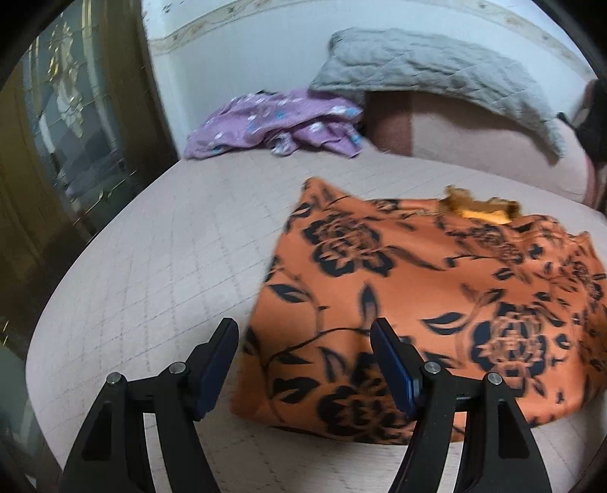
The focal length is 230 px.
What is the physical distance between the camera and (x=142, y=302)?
0.208 m

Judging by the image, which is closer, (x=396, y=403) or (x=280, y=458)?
(x=396, y=403)

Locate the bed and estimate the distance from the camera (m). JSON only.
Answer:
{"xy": [151, 265], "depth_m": 0.251}

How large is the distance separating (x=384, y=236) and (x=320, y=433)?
0.521ft

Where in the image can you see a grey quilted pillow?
[436, 76]

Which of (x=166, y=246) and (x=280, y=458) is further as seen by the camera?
(x=166, y=246)

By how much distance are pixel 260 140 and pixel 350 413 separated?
0.495 meters

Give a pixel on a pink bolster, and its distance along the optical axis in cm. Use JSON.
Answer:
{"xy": [474, 140], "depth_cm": 36.2}

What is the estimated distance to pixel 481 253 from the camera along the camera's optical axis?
0.165m

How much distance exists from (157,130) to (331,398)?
110.5 cm

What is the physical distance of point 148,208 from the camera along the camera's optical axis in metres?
0.380

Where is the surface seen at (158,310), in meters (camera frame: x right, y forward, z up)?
(-0.146, 0.198, -0.051)

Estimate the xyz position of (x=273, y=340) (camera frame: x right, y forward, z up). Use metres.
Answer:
(-0.018, 0.137, -0.050)

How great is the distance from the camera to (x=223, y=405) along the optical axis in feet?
0.433

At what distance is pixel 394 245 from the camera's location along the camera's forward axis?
0.183m

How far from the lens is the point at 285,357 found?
0.131 metres

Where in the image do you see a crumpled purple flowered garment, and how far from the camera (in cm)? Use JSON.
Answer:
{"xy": [281, 126], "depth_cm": 39.3}

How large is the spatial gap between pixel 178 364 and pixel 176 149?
43.29 inches

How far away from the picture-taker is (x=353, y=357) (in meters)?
0.127

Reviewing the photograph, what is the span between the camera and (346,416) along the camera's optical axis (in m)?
0.106

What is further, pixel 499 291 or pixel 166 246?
pixel 166 246
